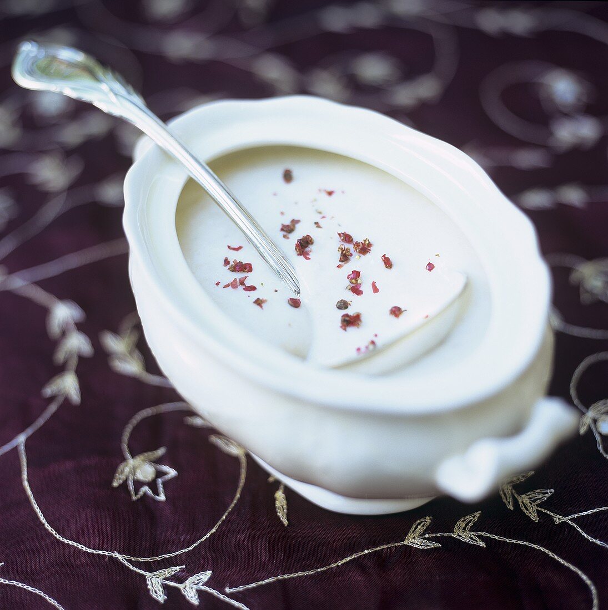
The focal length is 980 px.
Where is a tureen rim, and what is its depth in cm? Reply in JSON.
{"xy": [291, 364], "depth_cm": 38.3}
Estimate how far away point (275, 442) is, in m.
0.396
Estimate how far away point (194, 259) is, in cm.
44.8
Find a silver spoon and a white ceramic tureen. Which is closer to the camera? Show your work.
Silver spoon: pixel (134, 111), depth ≈ 48.5 cm
White ceramic tureen: pixel (375, 401), depth ≈ 37.0 cm
Compare the depths: 37.0 < 48.5
Closer to the camera: white ceramic tureen
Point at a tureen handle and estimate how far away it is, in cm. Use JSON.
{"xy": [506, 452], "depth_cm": 36.5}
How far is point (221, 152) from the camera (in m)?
0.474
